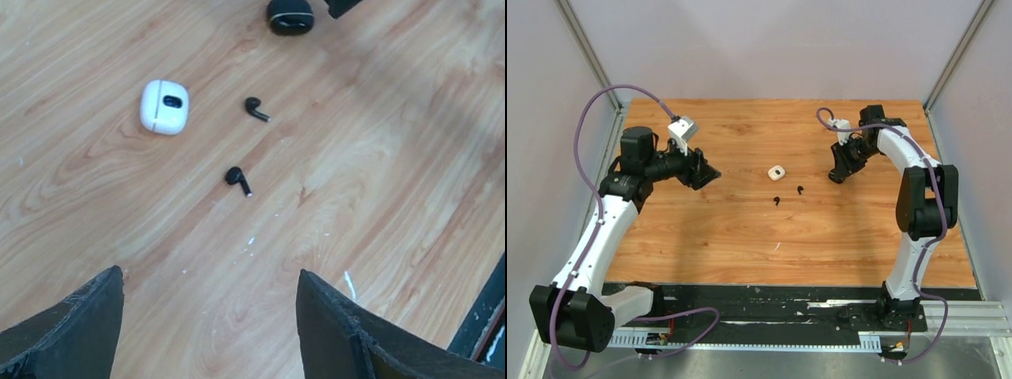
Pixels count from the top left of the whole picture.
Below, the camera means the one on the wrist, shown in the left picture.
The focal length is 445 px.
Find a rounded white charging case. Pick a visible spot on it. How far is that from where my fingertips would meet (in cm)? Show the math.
Where the fingertips would meet: pixel (208, 279), depth ~ 14.9 cm
Rounded white charging case: pixel (164, 106), depth ~ 41.4 cm
Ahead = object depth - fingertip depth = 41.4 - 14.9 = 26.5 cm
Right of the fingertips ~ -4.4 cm
Down from the fingertips ~ -13.1 cm
Total distance = sqrt(ahead**2 + right**2 + down**2) = sqrt(26.5**2 + (-4.4)**2 + (-13.1)**2) = 29.9 cm
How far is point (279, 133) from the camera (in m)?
0.462
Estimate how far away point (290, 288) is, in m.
0.412
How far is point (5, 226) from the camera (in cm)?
37.2
